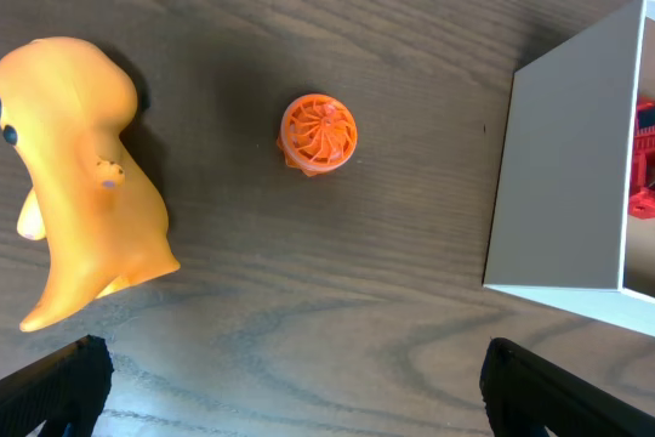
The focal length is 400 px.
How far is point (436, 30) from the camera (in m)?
0.321
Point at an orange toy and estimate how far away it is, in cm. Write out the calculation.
Location: (60, 101)
Endpoints: (38, 41), (99, 296)
Size in the image = sqrt((99 - 38)**2 + (296 - 41)**2) = 262 px
Physical size ~ 12.9 cm
Distance = focal length * physical size / size in the image = 400 * 12.9 / 262 = 19.7 cm
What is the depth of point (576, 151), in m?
0.243
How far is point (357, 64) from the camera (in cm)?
29.9
